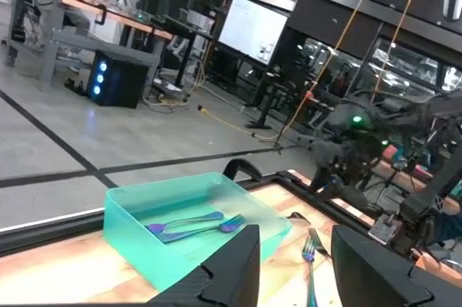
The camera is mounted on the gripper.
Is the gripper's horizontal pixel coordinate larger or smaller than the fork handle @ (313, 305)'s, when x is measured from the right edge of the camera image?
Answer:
Larger
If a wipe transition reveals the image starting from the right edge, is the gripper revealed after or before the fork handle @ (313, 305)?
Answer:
After
